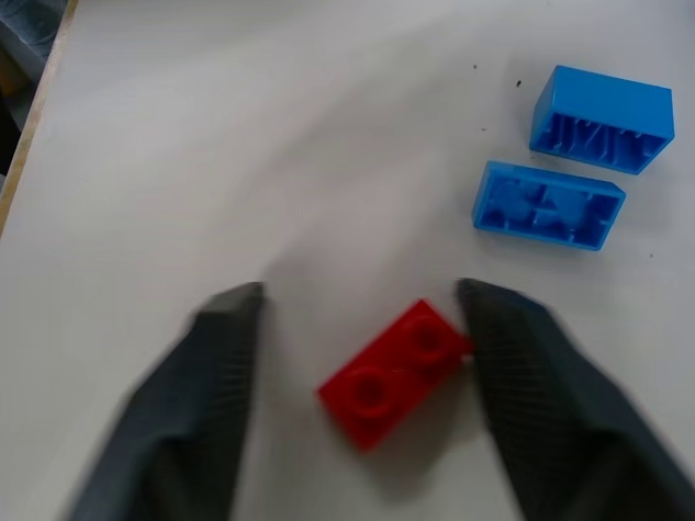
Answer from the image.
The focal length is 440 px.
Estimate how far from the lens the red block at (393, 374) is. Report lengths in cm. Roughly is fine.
about 9 centimeters

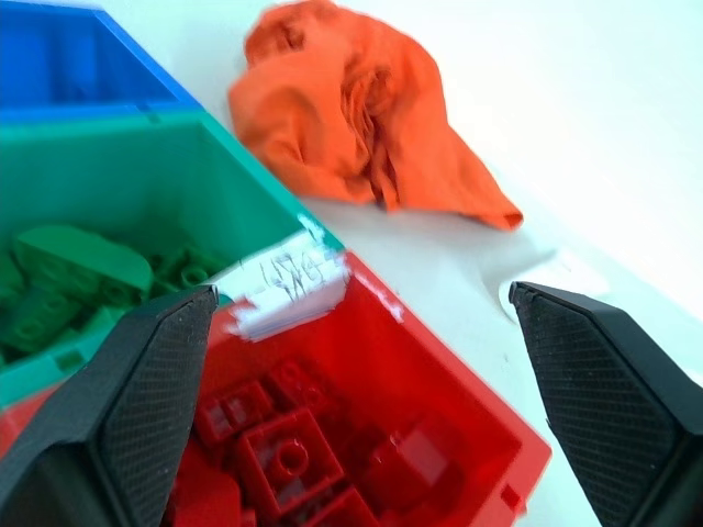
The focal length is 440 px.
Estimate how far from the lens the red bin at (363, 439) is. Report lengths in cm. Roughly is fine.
about 19 centimeters

